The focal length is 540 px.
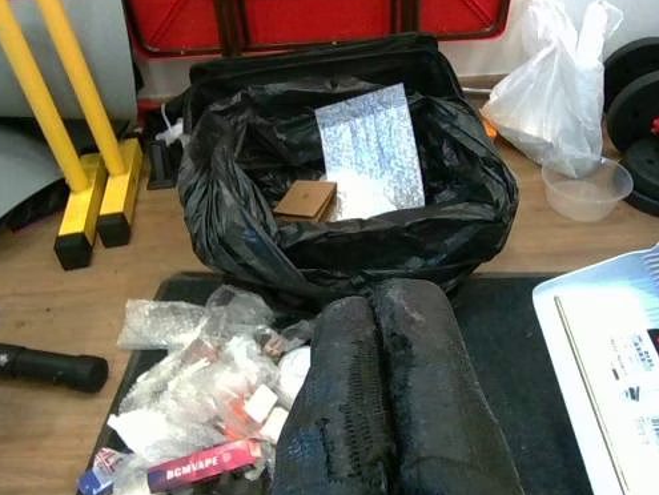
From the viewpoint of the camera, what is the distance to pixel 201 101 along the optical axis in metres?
0.967

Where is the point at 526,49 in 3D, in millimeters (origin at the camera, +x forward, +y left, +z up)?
(1247, -470, 471)

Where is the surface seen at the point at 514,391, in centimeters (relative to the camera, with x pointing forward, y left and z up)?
(80.5, -27.6, -21.4)

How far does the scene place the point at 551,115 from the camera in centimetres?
115.8

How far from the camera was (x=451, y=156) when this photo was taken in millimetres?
888

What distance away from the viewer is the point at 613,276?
1.988ft

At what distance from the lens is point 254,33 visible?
1236 mm

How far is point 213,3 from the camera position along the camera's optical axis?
3.704 feet

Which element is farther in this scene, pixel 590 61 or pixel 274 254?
pixel 590 61

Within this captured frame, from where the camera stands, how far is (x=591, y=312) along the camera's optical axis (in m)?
0.602

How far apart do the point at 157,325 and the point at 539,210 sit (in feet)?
2.525

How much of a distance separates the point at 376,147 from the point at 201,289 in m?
0.411

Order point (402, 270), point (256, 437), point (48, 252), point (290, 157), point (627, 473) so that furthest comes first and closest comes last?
point (48, 252)
point (290, 157)
point (402, 270)
point (256, 437)
point (627, 473)

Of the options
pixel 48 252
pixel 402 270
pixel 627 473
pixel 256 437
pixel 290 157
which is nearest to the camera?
pixel 627 473

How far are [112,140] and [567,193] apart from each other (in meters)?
0.973

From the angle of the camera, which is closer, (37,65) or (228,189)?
(228,189)

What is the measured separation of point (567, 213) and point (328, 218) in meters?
0.517

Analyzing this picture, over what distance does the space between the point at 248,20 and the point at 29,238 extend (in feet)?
2.203

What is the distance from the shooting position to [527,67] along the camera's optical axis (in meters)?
1.181

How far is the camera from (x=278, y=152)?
0.984 metres

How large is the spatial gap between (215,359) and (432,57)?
65.3cm

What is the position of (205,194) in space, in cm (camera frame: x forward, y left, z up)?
(80.7, 18.2, 7.9)

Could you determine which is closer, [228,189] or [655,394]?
[655,394]
